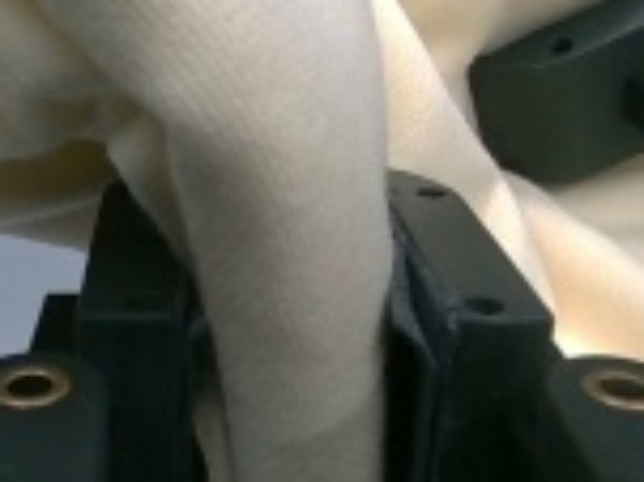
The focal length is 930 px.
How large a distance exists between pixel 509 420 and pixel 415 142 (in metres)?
0.043

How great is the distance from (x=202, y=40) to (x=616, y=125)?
0.067 meters

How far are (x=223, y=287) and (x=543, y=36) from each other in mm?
66

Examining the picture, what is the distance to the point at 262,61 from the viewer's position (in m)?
0.076

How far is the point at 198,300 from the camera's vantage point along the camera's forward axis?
0.084m

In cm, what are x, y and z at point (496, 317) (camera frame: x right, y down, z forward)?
(1.4, 0.6, 7.9)

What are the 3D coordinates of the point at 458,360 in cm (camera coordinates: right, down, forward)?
(1.1, 1.0, 7.8)

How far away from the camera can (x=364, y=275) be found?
0.083 m

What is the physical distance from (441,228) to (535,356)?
19 mm

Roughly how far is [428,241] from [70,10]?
1.56 inches

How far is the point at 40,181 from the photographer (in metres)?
0.097

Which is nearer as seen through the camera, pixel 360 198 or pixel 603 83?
pixel 360 198

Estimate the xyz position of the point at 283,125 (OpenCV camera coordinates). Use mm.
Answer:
(-3, -9, 76)

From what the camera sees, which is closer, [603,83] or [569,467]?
[569,467]

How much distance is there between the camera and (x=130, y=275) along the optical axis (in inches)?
3.30

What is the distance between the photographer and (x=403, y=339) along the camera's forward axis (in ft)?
0.281

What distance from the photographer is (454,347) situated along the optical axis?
0.078 m

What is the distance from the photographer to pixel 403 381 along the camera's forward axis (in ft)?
0.285

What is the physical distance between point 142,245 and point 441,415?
0.032 m

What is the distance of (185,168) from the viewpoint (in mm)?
77

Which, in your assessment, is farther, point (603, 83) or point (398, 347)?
point (603, 83)
